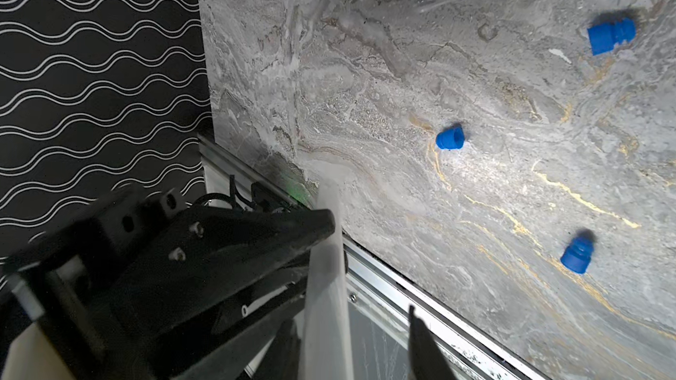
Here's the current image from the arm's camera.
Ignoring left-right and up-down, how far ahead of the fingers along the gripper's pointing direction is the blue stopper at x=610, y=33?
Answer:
~13.1 centimeters.
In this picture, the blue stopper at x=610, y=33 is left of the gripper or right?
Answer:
Right.
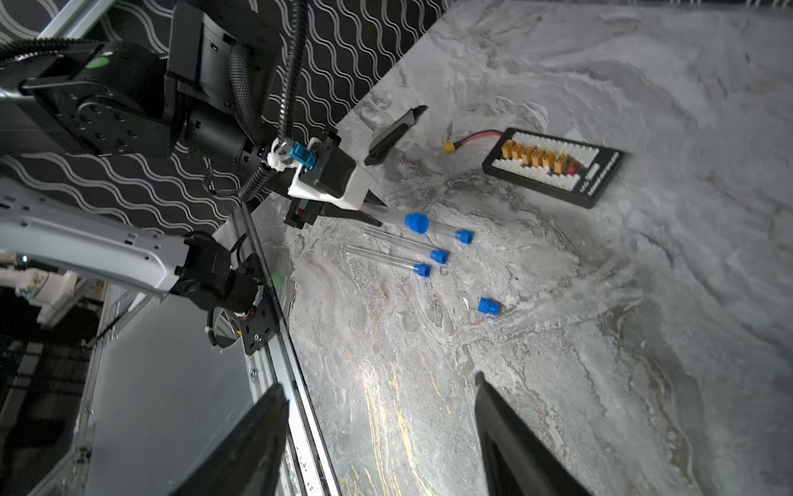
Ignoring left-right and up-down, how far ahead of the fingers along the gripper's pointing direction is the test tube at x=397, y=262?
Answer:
~29.4 centimeters.
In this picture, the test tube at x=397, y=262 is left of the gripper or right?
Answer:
Right.
